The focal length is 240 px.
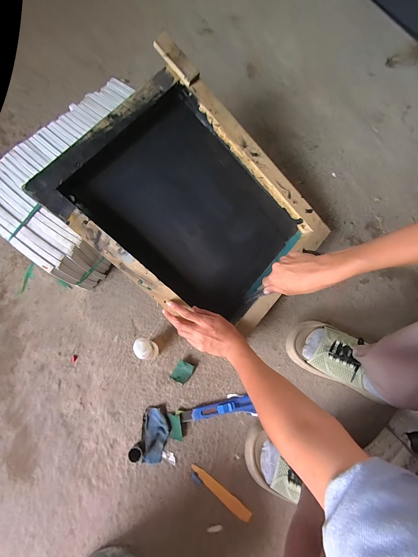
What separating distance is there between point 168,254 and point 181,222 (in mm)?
74

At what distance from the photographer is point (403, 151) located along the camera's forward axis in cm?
69.5

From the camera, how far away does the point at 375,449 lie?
430 mm

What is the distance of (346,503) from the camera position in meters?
0.163

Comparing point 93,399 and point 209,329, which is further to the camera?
point 93,399

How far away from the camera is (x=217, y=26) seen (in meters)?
0.836

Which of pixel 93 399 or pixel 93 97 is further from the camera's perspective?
pixel 93 97

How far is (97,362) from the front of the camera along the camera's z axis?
19.92 inches

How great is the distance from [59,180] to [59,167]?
2.2 centimetres

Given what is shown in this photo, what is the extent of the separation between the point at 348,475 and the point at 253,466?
12.14 inches

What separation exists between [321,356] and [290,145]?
22.87 inches

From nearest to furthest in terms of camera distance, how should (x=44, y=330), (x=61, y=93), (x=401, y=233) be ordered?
(x=401, y=233) → (x=44, y=330) → (x=61, y=93)

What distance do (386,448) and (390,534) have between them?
0.369 m

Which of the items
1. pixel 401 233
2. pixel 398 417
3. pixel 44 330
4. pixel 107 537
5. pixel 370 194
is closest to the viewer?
pixel 401 233

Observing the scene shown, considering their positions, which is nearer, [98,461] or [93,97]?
[98,461]

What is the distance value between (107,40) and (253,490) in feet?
4.415

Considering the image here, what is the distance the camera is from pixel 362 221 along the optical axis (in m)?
0.615

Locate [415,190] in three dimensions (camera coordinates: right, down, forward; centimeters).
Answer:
(56.9, -24.1, 65.5)

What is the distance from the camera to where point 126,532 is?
41.9cm

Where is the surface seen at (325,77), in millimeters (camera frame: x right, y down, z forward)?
(366, -631, 749)

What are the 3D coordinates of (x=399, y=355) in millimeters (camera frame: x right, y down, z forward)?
(279, 113, 350)

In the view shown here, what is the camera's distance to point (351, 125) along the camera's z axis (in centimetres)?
72.0

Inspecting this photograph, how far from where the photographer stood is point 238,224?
534 mm
